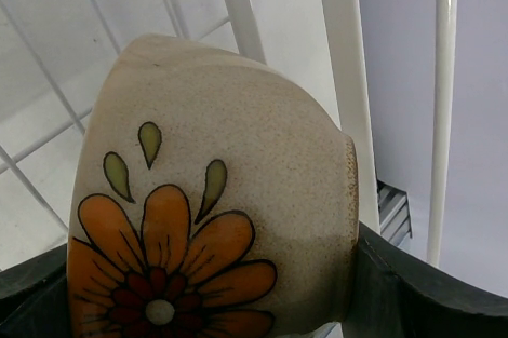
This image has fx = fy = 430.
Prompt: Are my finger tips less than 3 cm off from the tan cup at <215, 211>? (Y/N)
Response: N

